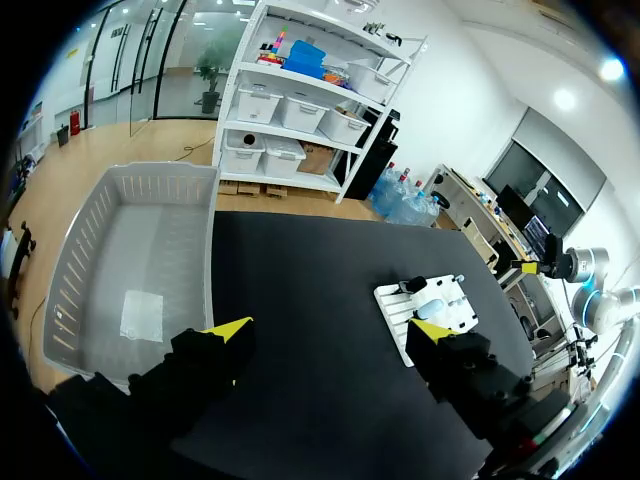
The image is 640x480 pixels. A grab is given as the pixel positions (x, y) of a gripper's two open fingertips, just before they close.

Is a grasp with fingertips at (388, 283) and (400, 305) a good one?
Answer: Yes

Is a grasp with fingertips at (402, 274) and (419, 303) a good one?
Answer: Yes

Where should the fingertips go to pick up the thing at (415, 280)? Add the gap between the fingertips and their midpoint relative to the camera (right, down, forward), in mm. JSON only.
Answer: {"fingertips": [[400, 280], [411, 300]], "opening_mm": 48, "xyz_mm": [149, 91, 386]}

